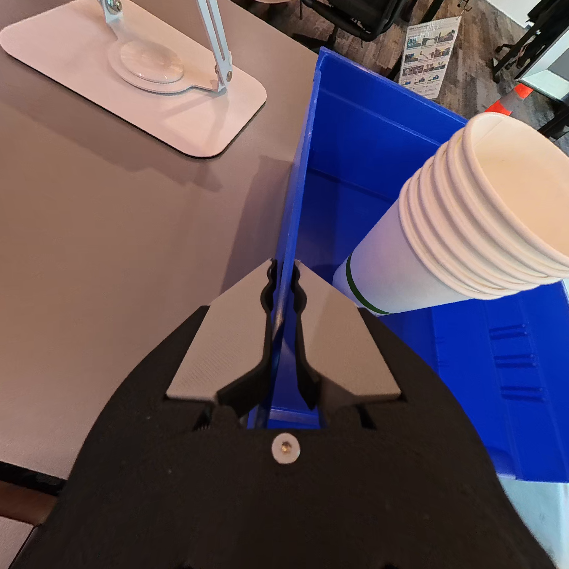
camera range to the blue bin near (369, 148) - 25.2 cm
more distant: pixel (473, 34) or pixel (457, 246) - pixel (473, 34)
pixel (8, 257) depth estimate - 16.8 cm
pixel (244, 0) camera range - 176.6 cm
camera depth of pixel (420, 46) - 154.8 cm
